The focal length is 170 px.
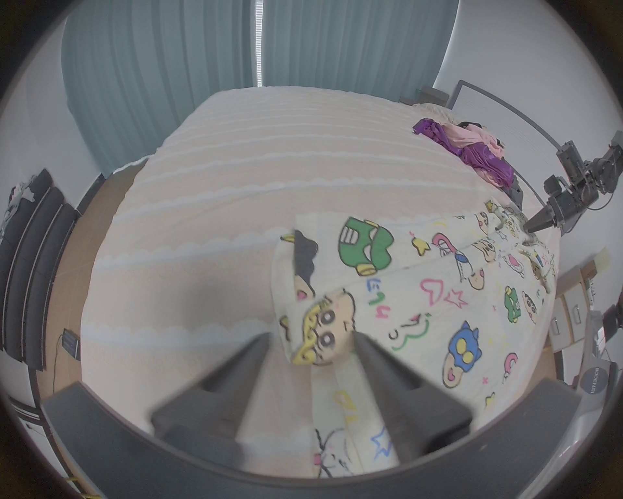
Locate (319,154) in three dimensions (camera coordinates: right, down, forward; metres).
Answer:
(0.014, -0.151, 0.246)

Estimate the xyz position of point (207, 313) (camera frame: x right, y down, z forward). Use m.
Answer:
(-0.076, 0.047, 0.108)

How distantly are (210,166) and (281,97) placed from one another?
0.556m

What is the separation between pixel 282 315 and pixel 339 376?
0.056m

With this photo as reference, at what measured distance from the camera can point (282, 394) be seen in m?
0.085

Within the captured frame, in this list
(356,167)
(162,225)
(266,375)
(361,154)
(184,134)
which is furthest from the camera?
(184,134)

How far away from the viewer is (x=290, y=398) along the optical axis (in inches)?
3.28

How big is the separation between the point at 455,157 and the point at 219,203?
0.640 m

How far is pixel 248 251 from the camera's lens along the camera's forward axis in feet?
0.461

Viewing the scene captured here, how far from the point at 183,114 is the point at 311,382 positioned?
69.44 inches

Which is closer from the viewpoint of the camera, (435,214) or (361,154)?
(435,214)

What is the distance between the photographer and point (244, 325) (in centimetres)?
10.7

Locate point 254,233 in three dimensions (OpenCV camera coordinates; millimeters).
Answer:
(-52, -15, 152)

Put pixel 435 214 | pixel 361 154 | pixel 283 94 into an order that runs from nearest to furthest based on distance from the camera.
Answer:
pixel 435 214 < pixel 361 154 < pixel 283 94

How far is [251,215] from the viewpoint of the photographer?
6.43 inches

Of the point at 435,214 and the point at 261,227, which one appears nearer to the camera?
the point at 261,227

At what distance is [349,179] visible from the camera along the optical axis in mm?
215

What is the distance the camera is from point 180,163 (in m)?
0.220

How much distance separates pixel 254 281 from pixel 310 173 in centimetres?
16.0

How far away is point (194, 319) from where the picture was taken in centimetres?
10.5

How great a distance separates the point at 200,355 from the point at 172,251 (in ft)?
0.326

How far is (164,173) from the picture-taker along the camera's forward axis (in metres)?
0.203
